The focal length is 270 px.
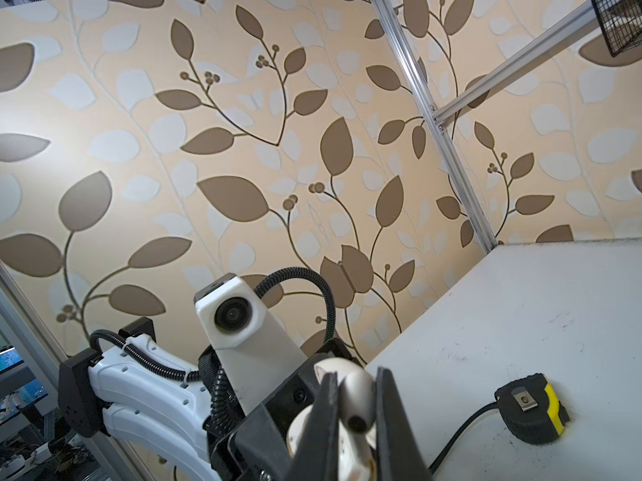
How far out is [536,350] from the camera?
15.75 inches

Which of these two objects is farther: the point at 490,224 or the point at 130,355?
the point at 490,224

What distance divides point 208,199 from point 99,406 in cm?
38.5

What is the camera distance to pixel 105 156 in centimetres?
60.1

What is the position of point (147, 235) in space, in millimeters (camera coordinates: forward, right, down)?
(614, -352, -12)

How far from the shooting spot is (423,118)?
81.3 cm

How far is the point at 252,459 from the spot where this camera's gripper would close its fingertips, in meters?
0.097

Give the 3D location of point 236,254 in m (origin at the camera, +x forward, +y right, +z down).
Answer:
(0.654, -0.189, 0.029)

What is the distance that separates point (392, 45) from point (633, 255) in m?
0.780

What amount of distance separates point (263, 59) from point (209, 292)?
682mm

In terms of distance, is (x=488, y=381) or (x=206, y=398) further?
(x=488, y=381)

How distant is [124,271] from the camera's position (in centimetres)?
60.1

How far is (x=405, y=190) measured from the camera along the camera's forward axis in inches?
30.76

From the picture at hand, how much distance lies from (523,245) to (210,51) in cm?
92.4

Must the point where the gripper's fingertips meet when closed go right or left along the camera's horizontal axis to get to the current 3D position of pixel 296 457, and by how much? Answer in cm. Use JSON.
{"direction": "left", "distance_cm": 1.7}

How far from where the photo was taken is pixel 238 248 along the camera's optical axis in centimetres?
65.5

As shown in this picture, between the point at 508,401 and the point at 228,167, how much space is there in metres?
0.665

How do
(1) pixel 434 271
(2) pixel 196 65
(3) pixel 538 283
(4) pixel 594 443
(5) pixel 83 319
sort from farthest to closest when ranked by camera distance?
1. (1) pixel 434 271
2. (2) pixel 196 65
3. (5) pixel 83 319
4. (3) pixel 538 283
5. (4) pixel 594 443

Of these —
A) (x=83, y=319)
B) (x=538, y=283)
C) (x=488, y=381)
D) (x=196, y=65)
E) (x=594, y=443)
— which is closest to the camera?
(x=594, y=443)

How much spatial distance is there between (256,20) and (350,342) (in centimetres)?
80.5

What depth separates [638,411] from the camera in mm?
260

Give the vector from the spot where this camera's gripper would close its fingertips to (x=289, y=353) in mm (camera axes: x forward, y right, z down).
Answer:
(113, -34, 31)

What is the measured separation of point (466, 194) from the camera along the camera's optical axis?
81.6cm

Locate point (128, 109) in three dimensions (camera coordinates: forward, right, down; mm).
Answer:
(613, -393, -255)

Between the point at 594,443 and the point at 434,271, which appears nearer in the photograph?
the point at 594,443

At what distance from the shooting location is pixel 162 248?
0.619 m

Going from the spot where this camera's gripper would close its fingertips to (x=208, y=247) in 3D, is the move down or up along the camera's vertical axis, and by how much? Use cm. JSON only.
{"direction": "up", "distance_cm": 3.4}
